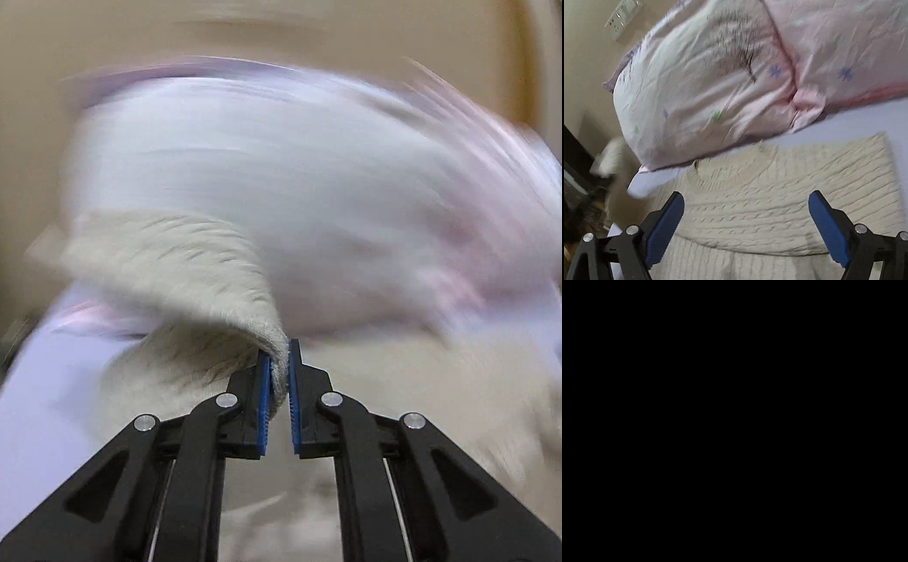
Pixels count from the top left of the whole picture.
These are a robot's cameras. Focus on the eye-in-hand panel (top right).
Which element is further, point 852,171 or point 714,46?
point 714,46

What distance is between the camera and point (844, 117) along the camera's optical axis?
0.797 feet

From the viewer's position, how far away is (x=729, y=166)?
0.320 meters

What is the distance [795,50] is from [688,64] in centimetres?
19.2

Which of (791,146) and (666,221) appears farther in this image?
(791,146)

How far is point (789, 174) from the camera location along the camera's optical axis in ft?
0.747

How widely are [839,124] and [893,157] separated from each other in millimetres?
106

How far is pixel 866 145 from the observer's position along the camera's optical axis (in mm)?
181

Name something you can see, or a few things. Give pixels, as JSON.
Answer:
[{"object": "switch plate", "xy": [624, 15]}, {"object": "cream cable-knit sweater", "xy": [785, 196]}]

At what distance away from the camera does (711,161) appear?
37.5 cm

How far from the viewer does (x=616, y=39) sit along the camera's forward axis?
1.443 feet

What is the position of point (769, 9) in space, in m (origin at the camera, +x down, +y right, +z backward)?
(-0.232, 0.055, -0.247)

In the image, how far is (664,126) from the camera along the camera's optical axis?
377mm

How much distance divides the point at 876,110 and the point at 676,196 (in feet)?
0.946

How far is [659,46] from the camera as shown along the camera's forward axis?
0.315 m

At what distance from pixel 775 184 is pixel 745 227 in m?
0.070

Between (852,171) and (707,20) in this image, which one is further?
(707,20)

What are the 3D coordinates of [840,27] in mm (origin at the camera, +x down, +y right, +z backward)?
(-163, 144, -182)
